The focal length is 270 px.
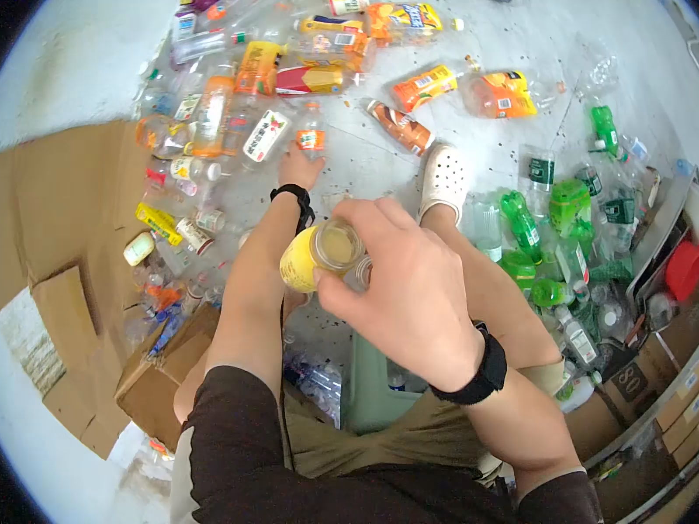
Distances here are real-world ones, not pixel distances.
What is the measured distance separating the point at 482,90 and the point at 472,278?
367 millimetres

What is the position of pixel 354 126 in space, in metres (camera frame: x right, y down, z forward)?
(0.008, -0.290, 0.524)

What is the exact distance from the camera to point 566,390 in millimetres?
549

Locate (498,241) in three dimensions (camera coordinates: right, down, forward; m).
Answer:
(0.336, -0.045, 0.541)

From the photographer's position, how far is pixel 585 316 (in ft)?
1.67

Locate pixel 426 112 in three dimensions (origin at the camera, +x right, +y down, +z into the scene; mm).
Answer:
(159, -315, 484)

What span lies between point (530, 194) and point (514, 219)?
79 mm

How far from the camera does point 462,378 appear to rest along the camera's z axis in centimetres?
14.9

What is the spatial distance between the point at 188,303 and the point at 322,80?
708 mm

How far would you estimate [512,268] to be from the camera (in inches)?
21.07

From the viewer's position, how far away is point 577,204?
1.489 ft

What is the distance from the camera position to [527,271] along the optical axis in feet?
1.74

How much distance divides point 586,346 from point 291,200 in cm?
79.8

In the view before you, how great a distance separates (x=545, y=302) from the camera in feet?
1.69

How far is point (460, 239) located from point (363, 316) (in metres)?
0.34

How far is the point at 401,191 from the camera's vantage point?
0.58 m

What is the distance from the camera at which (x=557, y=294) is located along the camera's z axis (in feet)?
1.65

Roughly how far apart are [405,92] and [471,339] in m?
0.46
